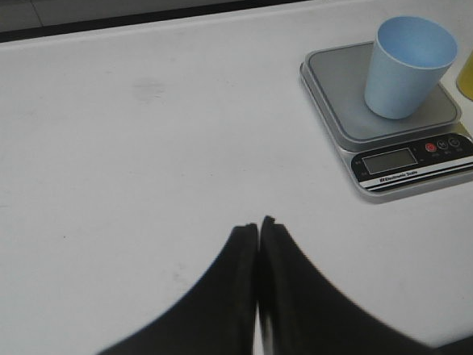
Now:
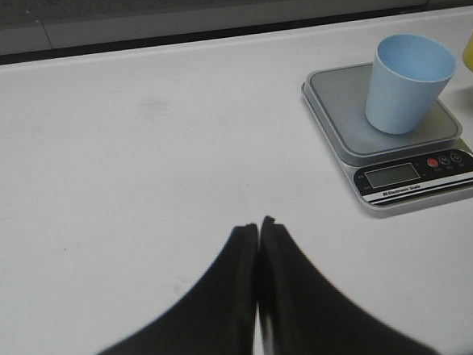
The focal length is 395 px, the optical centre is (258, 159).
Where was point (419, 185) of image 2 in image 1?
[416, 171]
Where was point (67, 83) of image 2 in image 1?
[59, 63]
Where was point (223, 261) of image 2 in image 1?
on the gripper
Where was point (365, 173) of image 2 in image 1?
[362, 159]
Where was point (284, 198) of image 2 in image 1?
[281, 184]
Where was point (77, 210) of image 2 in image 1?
[74, 197]
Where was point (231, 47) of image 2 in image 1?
[227, 23]
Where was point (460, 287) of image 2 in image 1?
[453, 273]
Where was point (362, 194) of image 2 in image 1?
[358, 180]
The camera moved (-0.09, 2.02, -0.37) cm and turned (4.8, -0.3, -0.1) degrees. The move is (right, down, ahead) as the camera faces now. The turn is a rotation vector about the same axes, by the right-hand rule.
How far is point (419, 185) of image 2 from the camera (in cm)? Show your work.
In image 1: (416, 171)
Lens distortion: small
Without the rotation = (416, 171) rotated by (-4.8, 0.3, 0.1) degrees = (419, 205)
Shift in y = 205 - 185 = 20 px
Pixels from centre = 205 - 159 = 46 px
Depth = (focal length * move down - pixels from centre * move ahead) / shift = (395 * 2.02 - 46 * (-0.37)) / 20 = (797.9 - (-17.02)) / 20 = 814.92 / 20 = 40.7 cm
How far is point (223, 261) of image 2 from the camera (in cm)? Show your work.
In image 1: it moves with the camera, so can't triangulate
Depth by eye ~ 9.9 cm
